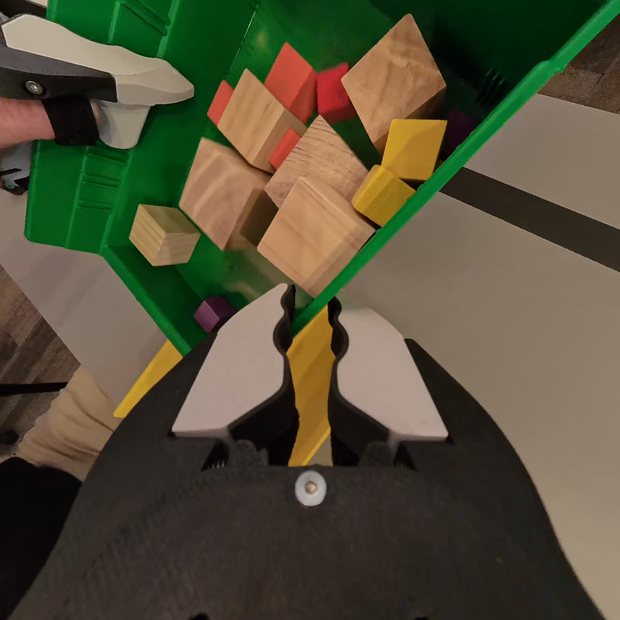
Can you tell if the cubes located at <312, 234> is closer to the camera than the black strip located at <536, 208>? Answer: yes
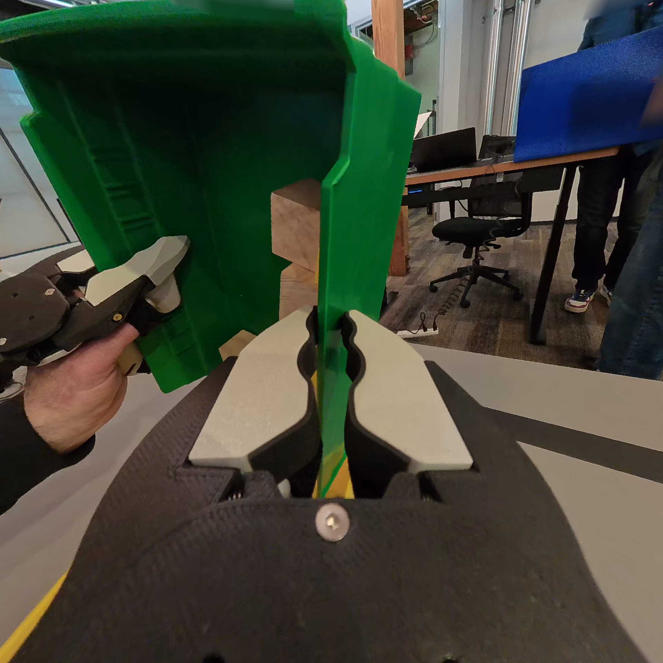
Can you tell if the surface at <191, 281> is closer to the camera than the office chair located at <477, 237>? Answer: yes
